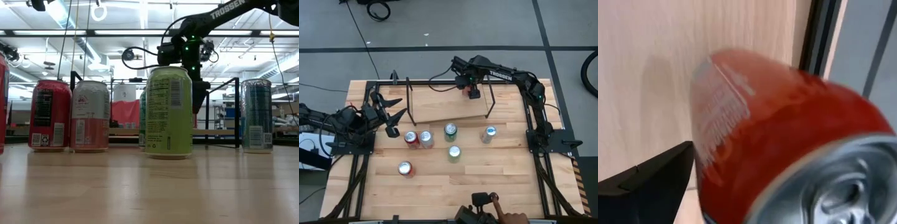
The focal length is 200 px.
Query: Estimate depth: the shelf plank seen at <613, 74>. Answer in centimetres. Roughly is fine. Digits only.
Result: 13
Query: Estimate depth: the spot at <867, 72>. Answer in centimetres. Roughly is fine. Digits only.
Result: 112
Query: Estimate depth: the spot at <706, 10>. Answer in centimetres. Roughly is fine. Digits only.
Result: 13
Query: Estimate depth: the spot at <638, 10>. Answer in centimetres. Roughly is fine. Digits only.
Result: 12
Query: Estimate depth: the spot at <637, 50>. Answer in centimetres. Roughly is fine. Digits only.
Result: 13
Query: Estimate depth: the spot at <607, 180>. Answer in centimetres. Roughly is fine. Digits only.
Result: 6
